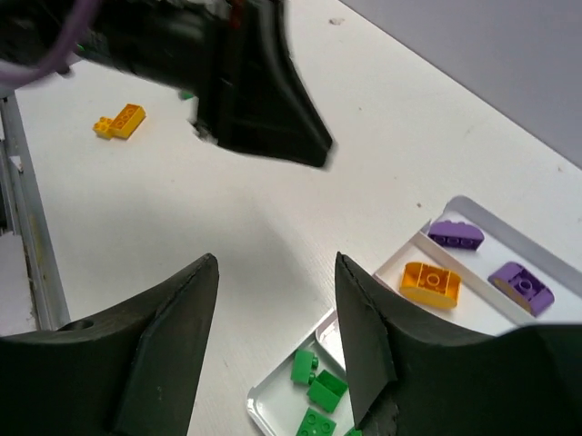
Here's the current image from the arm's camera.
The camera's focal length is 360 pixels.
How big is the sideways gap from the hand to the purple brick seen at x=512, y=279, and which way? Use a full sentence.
In the left-right direction, the purple brick seen at x=512, y=279 is displaced from the claw by 26.1 centimeters right.

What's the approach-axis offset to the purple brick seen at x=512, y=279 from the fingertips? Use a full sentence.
The forward distance from the fingertips along the approach axis to the purple brick seen at x=512, y=279 is 12.7 centimeters.

